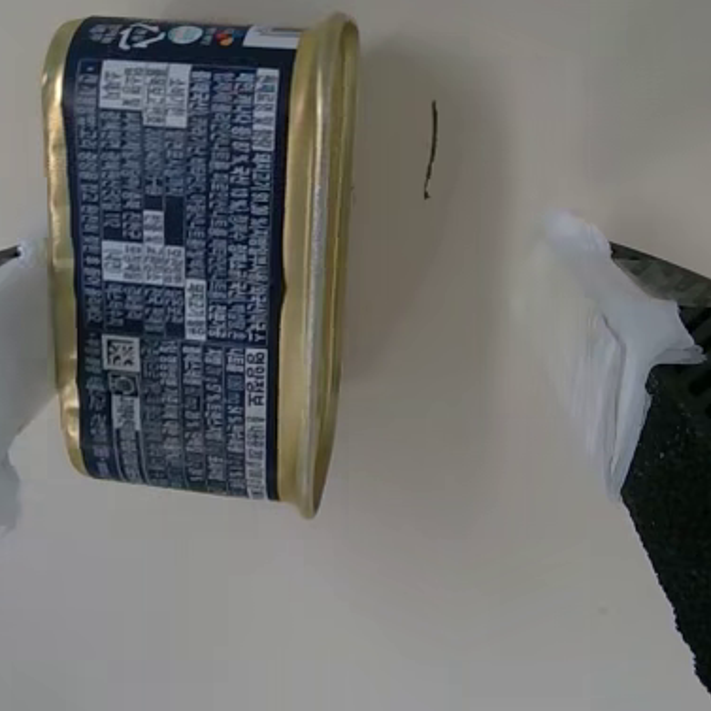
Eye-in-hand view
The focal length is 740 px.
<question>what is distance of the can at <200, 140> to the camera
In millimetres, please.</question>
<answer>Approximately 124mm</answer>
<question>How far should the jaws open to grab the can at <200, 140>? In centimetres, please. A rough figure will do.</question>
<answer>Approximately 5cm</answer>
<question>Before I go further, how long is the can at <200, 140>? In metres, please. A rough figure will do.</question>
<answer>Approximately 0.09m</answer>
